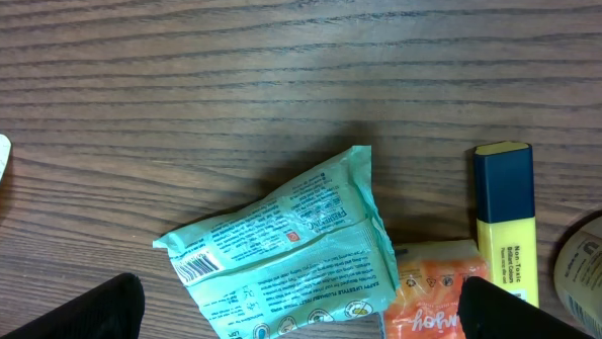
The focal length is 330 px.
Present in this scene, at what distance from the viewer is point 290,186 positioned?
6.05 inches

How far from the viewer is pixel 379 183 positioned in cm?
16.9

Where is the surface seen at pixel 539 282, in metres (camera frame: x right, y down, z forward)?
(0.127, 0.060, 0.171)

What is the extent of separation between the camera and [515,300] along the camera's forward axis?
7.4cm

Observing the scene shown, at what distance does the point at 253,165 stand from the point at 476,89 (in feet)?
0.377

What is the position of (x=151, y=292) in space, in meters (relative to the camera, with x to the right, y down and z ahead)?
(-0.094, 0.078, 0.205)

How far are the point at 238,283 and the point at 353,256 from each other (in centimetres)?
6.2

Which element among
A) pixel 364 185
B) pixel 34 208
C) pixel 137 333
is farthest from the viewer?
pixel 34 208

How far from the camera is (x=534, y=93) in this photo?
0.487ft

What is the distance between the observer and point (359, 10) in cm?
15.0

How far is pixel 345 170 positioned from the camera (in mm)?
144

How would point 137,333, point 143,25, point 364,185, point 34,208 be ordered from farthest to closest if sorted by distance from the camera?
point 34,208
point 143,25
point 364,185
point 137,333

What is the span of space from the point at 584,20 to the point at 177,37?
7.26 inches

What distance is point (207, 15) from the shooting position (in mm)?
159

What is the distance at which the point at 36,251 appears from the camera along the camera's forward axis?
20.9cm

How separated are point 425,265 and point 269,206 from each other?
0.079m

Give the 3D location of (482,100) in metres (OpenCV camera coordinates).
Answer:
(0.085, -0.032, 0.152)

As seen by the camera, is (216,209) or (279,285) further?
(216,209)

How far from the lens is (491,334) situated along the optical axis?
79 mm

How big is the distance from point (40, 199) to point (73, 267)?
47 mm

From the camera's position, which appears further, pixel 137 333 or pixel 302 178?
pixel 302 178

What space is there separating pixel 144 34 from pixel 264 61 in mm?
63

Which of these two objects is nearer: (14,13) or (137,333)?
(137,333)
